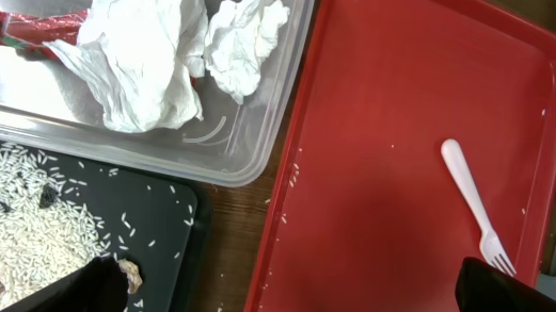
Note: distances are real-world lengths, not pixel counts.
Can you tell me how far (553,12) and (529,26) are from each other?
0.061m

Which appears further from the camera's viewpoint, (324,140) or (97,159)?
(324,140)

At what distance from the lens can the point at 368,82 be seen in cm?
31.5

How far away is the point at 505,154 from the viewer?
1.159ft

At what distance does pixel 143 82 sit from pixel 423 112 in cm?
24.9

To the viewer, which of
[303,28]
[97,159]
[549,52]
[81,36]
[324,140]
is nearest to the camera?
[303,28]

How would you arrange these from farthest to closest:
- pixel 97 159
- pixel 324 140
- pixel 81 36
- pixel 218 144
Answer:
pixel 324 140
pixel 218 144
pixel 97 159
pixel 81 36

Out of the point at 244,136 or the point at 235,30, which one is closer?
the point at 235,30

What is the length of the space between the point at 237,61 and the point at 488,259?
0.319m

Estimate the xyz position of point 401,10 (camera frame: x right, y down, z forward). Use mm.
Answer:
(118, -139, 321)

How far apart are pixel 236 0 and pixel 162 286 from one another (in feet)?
0.779

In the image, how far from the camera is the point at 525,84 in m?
0.358

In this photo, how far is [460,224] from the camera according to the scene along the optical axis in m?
0.342

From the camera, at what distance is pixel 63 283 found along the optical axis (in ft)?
0.252

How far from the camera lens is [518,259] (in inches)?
14.08

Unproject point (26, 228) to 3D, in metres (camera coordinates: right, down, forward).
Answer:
(-0.179, 0.052, 0.252)

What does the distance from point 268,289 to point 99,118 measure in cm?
19.1

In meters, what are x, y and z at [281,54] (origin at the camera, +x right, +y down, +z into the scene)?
(0.002, -0.059, 0.202)

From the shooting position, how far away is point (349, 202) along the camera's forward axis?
31.3 cm

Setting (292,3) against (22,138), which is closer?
(292,3)

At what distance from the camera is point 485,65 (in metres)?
0.345

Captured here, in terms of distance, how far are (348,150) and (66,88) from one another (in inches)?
9.01

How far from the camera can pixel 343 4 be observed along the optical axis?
30.7 cm
